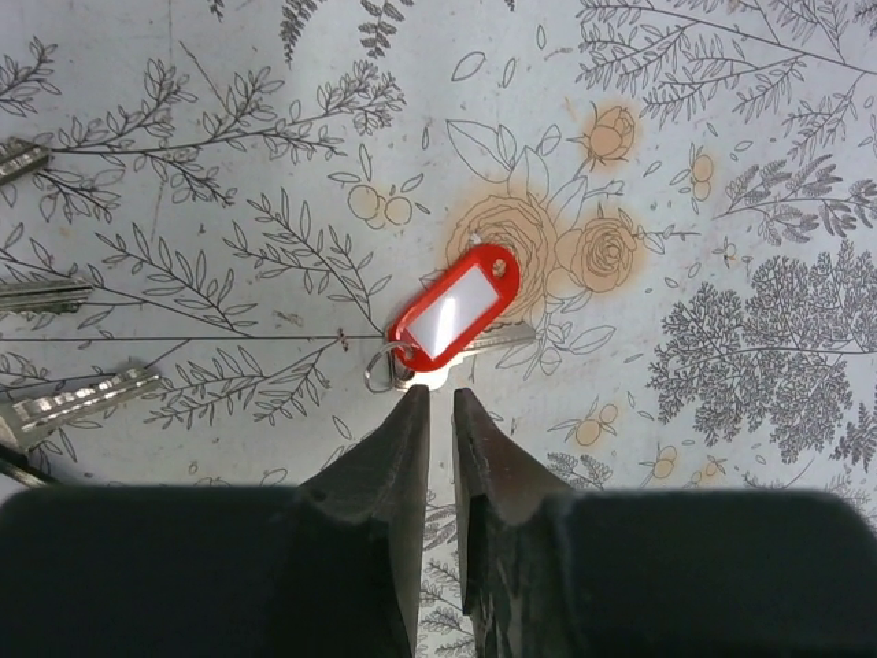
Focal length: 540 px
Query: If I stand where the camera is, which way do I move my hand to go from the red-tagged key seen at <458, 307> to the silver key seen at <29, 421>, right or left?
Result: left
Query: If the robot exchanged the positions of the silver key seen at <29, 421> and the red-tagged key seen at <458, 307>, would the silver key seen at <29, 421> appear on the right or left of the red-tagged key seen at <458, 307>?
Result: right
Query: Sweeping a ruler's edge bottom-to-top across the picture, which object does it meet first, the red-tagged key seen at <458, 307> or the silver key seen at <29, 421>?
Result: the silver key
